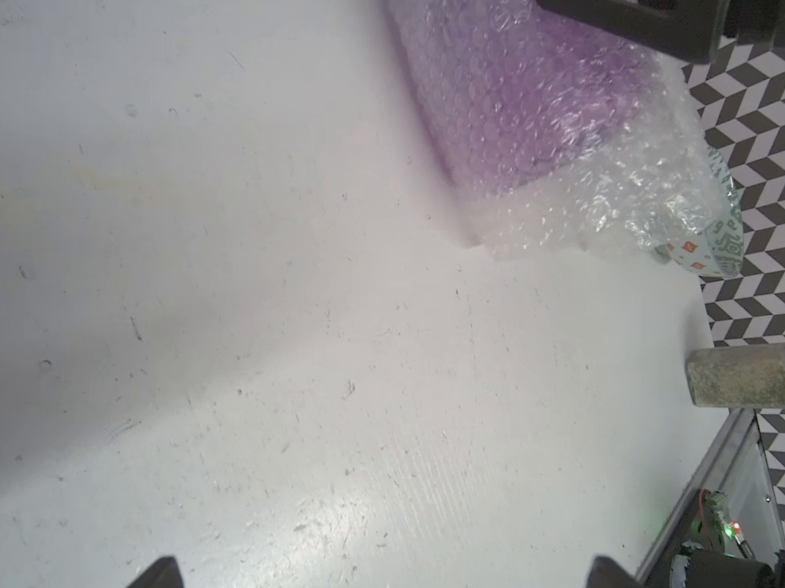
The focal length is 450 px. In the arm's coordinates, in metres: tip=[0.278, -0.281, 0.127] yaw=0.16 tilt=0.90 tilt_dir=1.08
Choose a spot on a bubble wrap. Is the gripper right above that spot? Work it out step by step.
Bubble wrap: at (560, 117)
Going straight down, the gripper lands at: (178, 483)
Error right in the image ≈ 0.148 m
Error up in the image ≈ 0.158 m
Image right, in the arm's axes = (cos(yaw), sin(yaw)) = (cos(0.16), sin(0.16)) = (0.987, 0.159)
Image up, in the arm's axes = (-sin(yaw), cos(yaw)) = (-0.159, 0.987)
Move = error right × image right + error up × image up = 0.148 × (0.987, 0.159) + 0.158 × (-0.159, 0.987) = (0.121, 0.179) m
Target = tip + move = (0.278, -0.281) + (0.121, 0.179) = (0.399, -0.102) m
Length of the move = √(0.121² + 0.179²) = 0.216 m
Lined up (within 0.02 m)? 0.216 ≥ 0.02, so no
